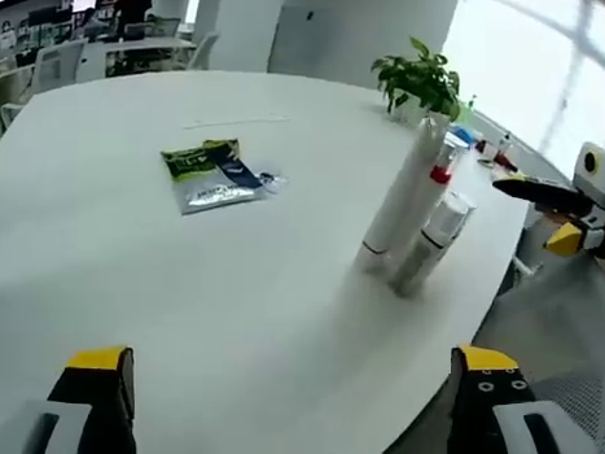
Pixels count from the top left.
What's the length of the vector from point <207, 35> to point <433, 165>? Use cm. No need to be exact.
~185 cm

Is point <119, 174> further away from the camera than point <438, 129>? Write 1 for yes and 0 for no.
1

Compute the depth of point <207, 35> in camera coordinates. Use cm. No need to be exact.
143 cm from the camera.

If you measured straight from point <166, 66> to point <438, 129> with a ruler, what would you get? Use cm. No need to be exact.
Close to 351 cm.

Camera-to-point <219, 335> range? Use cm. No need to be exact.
I'd estimate 21 cm.

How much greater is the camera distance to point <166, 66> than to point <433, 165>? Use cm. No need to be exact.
That's about 237 cm.

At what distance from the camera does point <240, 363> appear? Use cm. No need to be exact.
Looks like 20 cm.

